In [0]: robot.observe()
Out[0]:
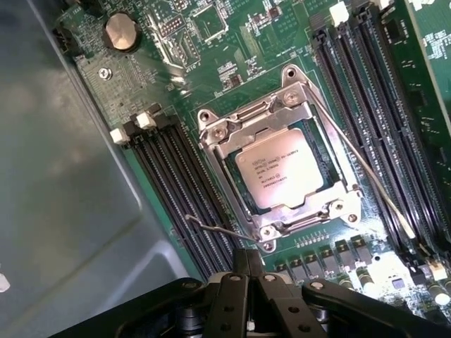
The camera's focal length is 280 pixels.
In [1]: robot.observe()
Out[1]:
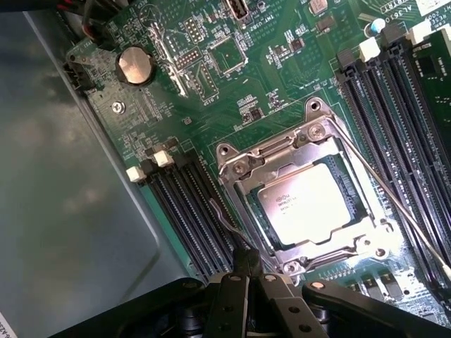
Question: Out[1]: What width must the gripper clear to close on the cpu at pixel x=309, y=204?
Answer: 43 millimeters.

